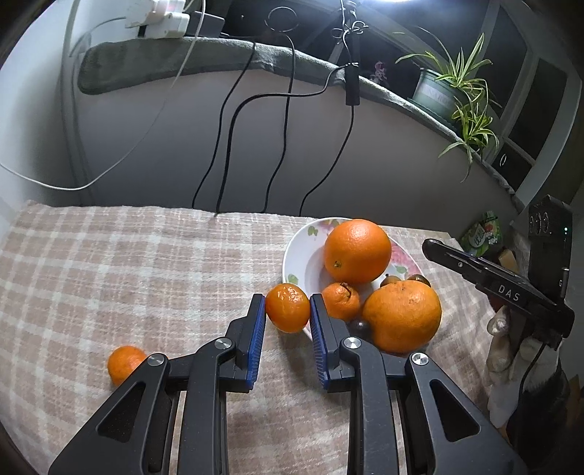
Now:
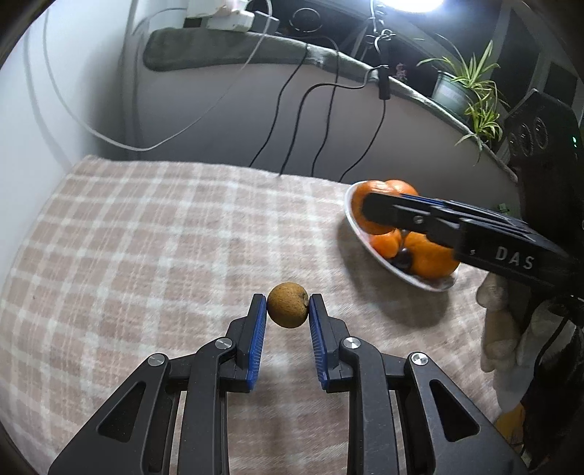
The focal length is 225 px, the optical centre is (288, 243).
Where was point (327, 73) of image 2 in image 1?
[280, 78]
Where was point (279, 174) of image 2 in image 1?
[215, 214]
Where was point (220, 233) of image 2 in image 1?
[134, 309]
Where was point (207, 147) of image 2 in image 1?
[151, 174]
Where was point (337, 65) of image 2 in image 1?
[292, 67]
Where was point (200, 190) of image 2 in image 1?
[119, 248]
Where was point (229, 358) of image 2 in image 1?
on the gripper
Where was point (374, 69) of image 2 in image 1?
[340, 69]
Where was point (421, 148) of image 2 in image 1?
[400, 159]
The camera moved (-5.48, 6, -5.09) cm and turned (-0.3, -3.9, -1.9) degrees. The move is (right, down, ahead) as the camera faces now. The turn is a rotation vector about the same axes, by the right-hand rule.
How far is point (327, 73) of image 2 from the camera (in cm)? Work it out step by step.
Match in image 1: (280, 78)
Lens distortion: too large to triangulate
Estimated depth ≈ 30.7 cm
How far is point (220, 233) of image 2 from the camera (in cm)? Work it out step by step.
Match in image 1: (134, 309)
Lens distortion: too large to triangulate
Estimated depth ≈ 21.0 cm
